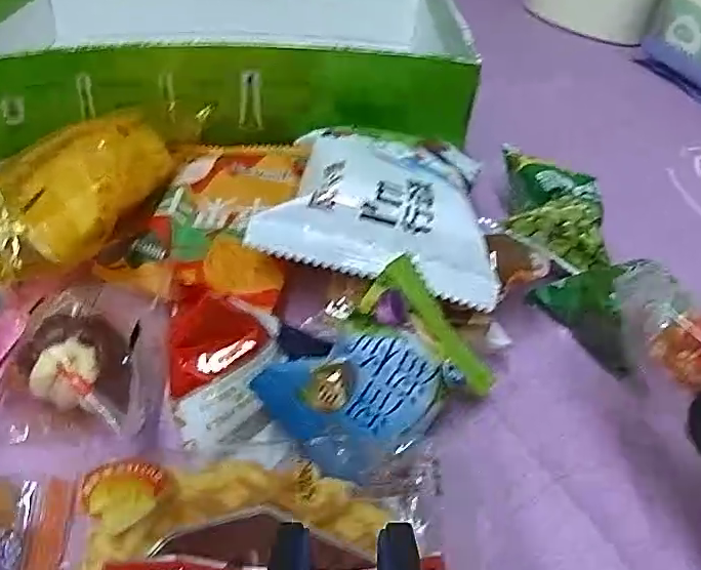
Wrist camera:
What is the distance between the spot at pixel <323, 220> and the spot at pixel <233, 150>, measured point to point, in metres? 0.086 m
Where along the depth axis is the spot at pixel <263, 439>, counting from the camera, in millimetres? 172 mm
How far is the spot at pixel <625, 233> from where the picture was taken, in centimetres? 29.2 cm
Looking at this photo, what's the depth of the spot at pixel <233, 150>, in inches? 10.4 in
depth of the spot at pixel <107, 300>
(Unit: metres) 0.181 m
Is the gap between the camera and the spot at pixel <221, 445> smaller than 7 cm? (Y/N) N
